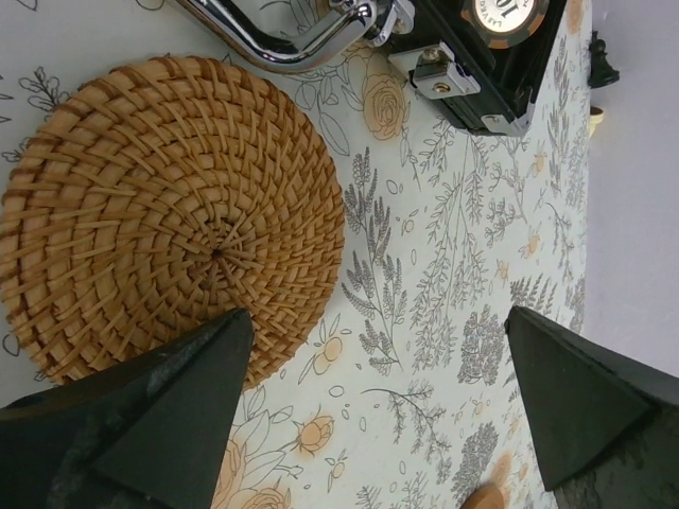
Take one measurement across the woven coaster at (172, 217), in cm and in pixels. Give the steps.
Physical span ≈ 9.7 cm
Edge pixels: (1, 216), (343, 226)
Span in pixels = √((343 − 1)² + (226 − 216)²) = 342 px
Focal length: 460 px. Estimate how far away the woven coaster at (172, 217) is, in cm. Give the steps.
Depth = focal length × physical span / span in pixels = 460 × 9.7 / 342 = 13.0 cm
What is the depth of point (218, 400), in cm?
12.0
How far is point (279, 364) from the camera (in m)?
0.164
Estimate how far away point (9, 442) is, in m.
0.054
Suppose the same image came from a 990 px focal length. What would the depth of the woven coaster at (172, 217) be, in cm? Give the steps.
Depth = focal length × physical span / span in pixels = 990 × 9.7 / 342 = 28.1 cm
